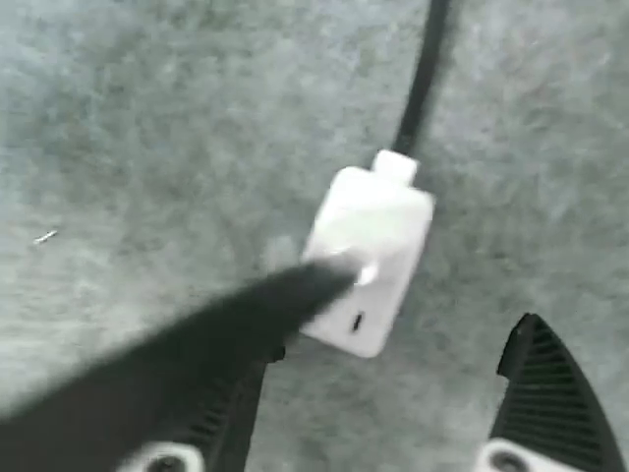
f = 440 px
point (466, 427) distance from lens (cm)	13.8
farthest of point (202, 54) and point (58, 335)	point (58, 335)
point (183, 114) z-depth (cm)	14.2
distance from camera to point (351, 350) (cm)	12.2
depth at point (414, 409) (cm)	14.0
